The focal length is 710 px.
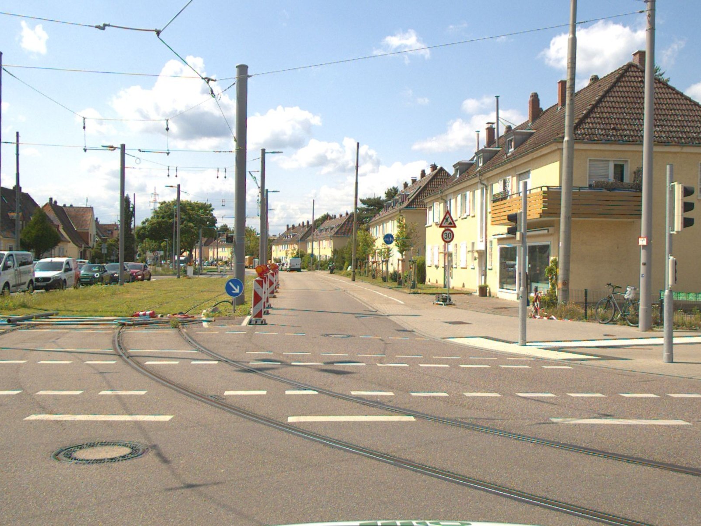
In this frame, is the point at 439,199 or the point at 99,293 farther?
the point at 439,199

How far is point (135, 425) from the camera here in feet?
22.3

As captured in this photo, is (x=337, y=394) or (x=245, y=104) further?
(x=245, y=104)

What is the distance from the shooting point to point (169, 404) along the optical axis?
7.87m

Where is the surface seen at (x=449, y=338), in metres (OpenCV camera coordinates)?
(2.40, 1.75, 17.07)

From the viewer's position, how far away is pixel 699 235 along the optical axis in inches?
1116

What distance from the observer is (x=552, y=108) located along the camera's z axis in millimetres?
40129

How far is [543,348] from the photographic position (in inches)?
576

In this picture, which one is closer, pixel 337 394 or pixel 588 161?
pixel 337 394

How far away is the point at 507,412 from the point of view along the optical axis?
7.68 m

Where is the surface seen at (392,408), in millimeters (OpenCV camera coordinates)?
(453, 1505, 7675)

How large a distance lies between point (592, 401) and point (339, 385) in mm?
3170

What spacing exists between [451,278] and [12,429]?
4163 centimetres

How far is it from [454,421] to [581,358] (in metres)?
6.98

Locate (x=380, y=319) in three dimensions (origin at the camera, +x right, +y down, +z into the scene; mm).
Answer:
(970, 1726, 22690)

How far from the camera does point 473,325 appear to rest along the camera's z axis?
20.4m

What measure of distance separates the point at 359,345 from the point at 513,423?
7976 millimetres

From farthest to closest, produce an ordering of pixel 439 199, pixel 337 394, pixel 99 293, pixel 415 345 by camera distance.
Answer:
pixel 439 199 > pixel 99 293 > pixel 415 345 > pixel 337 394

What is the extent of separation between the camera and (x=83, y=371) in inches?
404

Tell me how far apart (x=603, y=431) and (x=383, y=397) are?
8.90ft

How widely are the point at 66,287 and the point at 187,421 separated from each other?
29.9 m

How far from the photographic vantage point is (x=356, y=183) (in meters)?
64.4

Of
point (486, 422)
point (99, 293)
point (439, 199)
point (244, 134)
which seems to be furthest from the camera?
point (439, 199)
